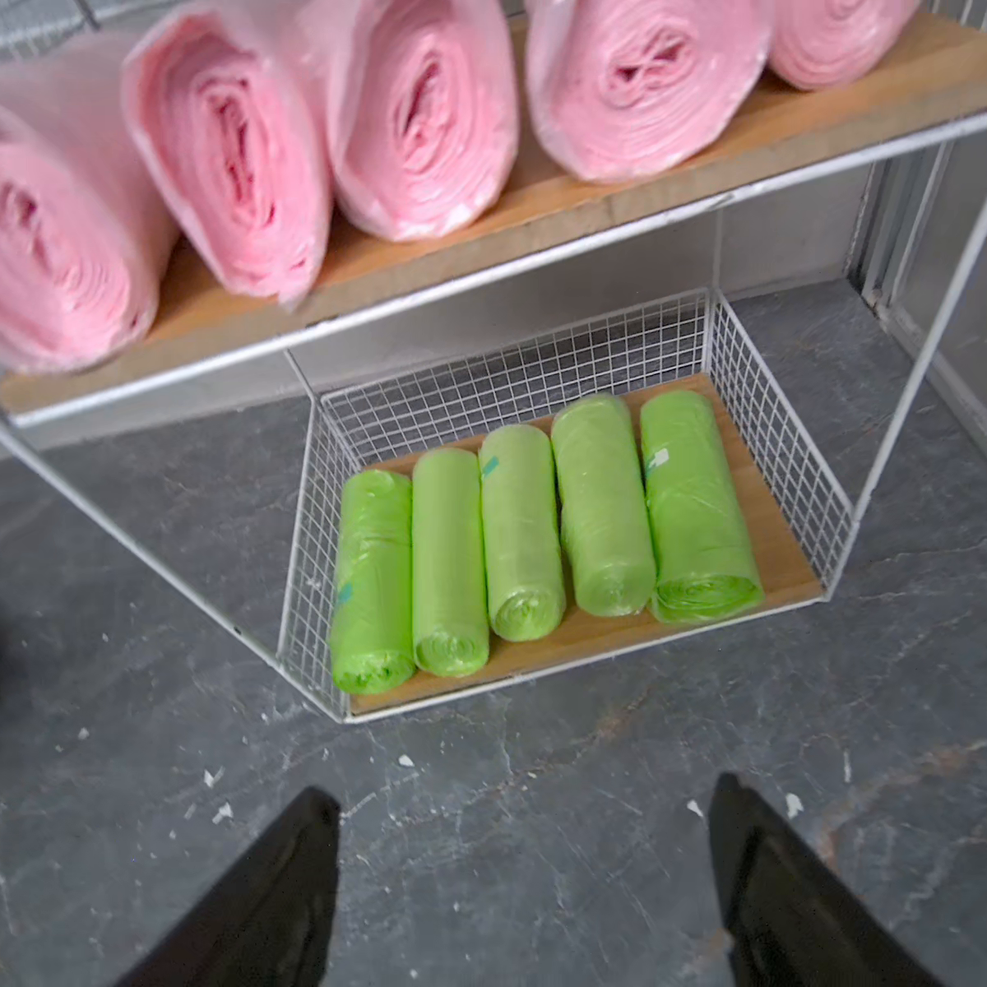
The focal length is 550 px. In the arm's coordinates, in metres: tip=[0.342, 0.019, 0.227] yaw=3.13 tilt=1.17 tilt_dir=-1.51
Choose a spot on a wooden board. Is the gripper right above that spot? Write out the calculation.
Wooden board: at (590, 635)
Going straight down, the gripper lands at: (618, 929)
Error right in the picture ≈ -0.006 m
Error up in the picture ≈ 0.133 m
Picture right, in the arm's axes = (cos(yaw), sin(yaw)) = (cos(3.13), sin(3.13)) = (-1.000, 0.012)
Picture up, in the arm's axes = (-sin(yaw), cos(yaw)) = (-0.012, -1.000)
Move = error right × picture right + error up × picture up = -0.006 × (-1.000, 0.012) + 0.133 × (-0.012, -1.000) = (0.004, -0.133) m
New position = tip + move = (0.342, 0.019) + (0.004, -0.133) = (0.346, -0.114) m
Distance to move = √(0.004² + (-0.133)²) = 0.133 m
Lined up (within 0.02 m)? 0.133 ≥ 0.02, so no
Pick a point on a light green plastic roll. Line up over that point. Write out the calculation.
Light green plastic roll: at (605, 536)
Going straight down, the gripper lands at: (618, 929)
Error right in the picture ≈ 0.011 m, ignoring height (the point only appears left of the landing spot because of the viewpoint)
Error up in the picture ≈ 0.161 m
Picture right, in the arm's axes = (cos(yaw), sin(yaw)) = (cos(3.13), sin(3.13)) = (-1.000, 0.012)
Picture up, in the arm's axes = (-sin(yaw), cos(yaw)) = (-0.012, -1.000)
Move = error right × picture right + error up × picture up = 0.011 × (-1.000, 0.012) + 0.161 × (-0.012, -1.000) = (-0.013, -0.161) m
New position = tip + move = (0.342, 0.019) + (-0.013, -0.161) = (0.329, -0.142) m
Distance to move = √((-0.013)² + (-0.161)²) = 0.162 m
Lined up to begin with (within 0.02 m)? 0.162 ≥ 0.02, so no
